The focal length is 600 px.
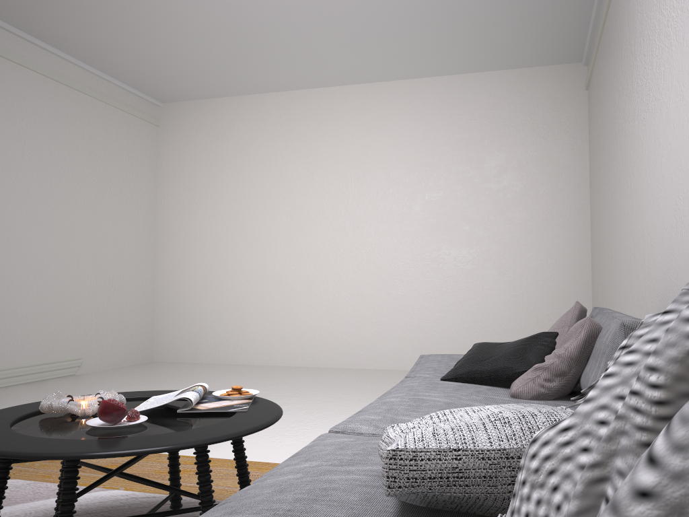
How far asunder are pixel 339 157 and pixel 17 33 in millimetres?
3294

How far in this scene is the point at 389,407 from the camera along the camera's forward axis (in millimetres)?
1966

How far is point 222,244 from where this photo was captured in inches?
281

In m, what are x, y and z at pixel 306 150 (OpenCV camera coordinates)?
(-0.72, -1.26, 6.92)

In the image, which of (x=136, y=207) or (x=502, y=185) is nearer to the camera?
(x=502, y=185)

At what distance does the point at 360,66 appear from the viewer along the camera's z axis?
626 centimetres

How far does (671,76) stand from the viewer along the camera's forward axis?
246 cm

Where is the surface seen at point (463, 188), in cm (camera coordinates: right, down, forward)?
(103, -76, 641)

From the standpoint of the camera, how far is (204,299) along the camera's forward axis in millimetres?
7170

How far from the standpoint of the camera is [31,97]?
559 cm

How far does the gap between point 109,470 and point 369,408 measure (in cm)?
86

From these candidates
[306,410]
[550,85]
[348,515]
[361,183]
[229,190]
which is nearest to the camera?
[348,515]

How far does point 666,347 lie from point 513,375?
6.23ft

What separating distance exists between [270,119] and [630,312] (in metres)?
4.85

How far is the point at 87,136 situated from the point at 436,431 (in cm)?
636

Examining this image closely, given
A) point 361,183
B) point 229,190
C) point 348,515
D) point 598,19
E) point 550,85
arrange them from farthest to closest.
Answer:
point 229,190
point 361,183
point 550,85
point 598,19
point 348,515

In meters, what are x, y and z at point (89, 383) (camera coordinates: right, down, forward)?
(-2.58, 1.15, 5.52)

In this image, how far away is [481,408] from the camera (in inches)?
44.1

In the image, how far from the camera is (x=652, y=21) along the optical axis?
284 cm

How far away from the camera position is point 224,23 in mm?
5267

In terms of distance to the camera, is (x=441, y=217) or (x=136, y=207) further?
(x=136, y=207)

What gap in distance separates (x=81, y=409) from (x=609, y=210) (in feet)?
12.8
